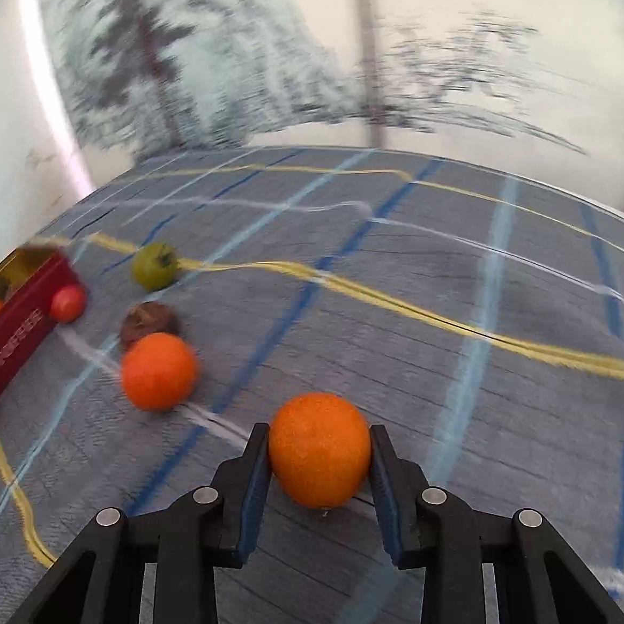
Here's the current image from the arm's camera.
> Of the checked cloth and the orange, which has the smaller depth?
The orange
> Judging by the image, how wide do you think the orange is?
3.3 cm
